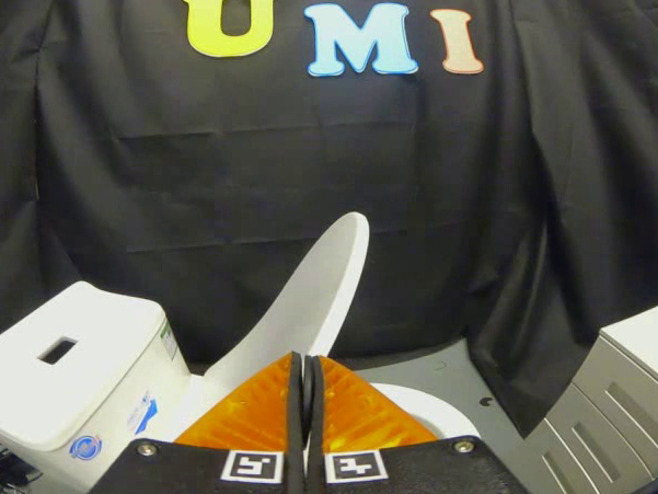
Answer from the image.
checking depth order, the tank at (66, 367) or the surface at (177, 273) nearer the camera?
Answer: The tank at (66, 367) is closer to the camera.
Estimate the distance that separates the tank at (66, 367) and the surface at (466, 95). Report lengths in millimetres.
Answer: Best guess: 1358 mm.
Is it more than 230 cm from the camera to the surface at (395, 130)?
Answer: no
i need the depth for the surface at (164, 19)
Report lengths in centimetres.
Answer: 84.5 cm or so.
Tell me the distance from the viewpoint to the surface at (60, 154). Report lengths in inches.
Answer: 32.8 in.
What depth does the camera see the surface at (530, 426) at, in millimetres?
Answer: It's about 863 mm away.
